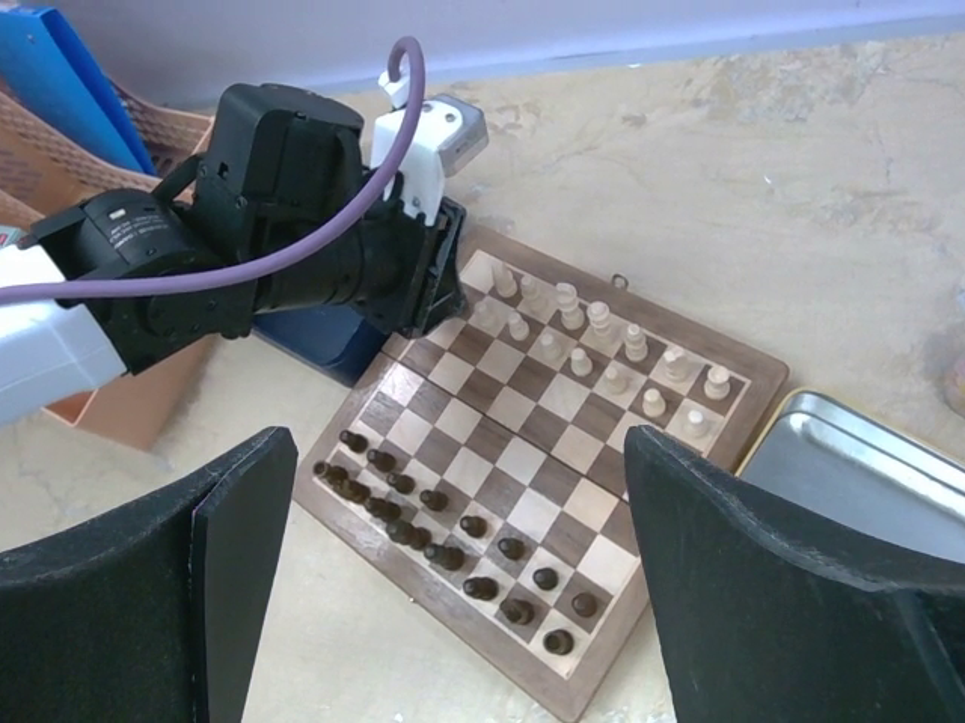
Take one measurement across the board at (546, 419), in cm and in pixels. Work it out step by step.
True size ≈ 28.8 cm
Endpoints: (428, 609), (627, 290)
Size in pixels = √((627 - 428)² + (609 - 290)²) = 376 px
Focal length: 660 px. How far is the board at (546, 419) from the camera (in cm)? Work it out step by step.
Depth = focal length · true size / size in pixels = 660 · 28.8 / 376 = 50.6 cm
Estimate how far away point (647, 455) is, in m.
0.132
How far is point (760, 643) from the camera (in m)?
0.082
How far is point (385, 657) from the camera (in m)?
0.497
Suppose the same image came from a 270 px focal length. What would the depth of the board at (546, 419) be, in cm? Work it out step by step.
Depth = focal length · true size / size in pixels = 270 · 28.8 / 376 = 20.7 cm
